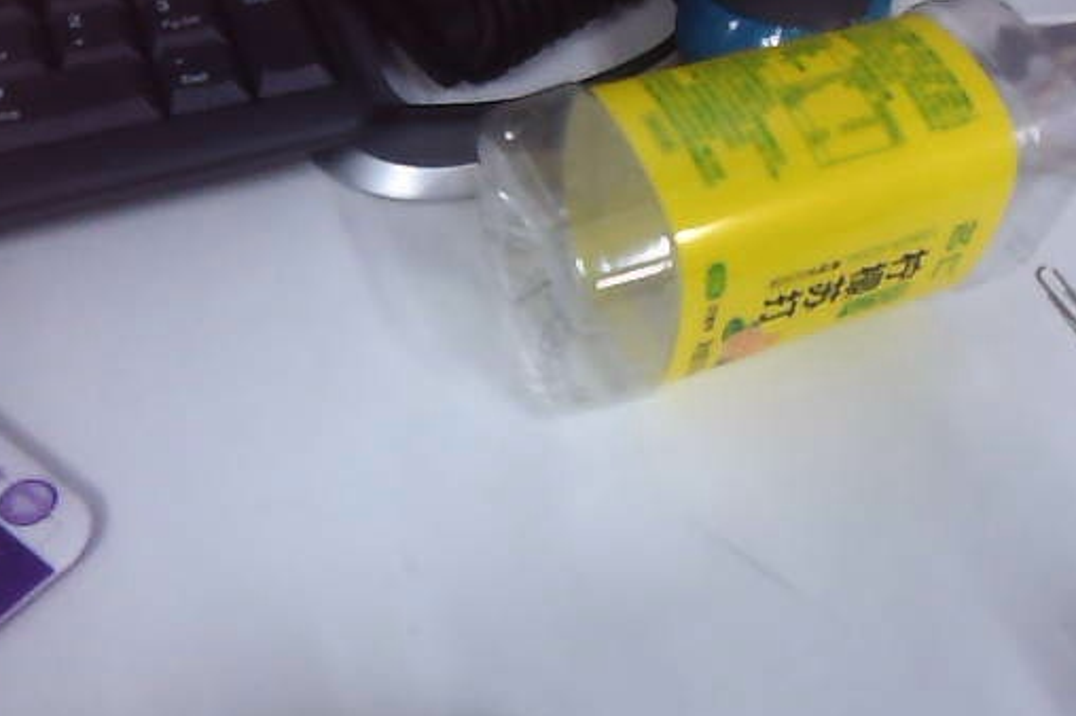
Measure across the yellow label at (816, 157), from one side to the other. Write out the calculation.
Real span ~ 5.9 cm
Edge pixels: (787, 46), (857, 312)
Apparent span = sqrt((857 - 787)**2 + (312 - 46)**2) = 275 px
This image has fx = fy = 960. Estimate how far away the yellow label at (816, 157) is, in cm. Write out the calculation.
Distance from the camera = focal length * real span / apparent span = 960 * 5.9 / 275 = 20.6 cm
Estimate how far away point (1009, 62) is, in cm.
21.6
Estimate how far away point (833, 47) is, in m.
0.210
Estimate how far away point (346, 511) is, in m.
0.204
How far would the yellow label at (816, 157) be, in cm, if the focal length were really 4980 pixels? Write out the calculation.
Distance from the camera = focal length * real span / apparent span = 4980 * 5.9 / 275 = 106.8 cm
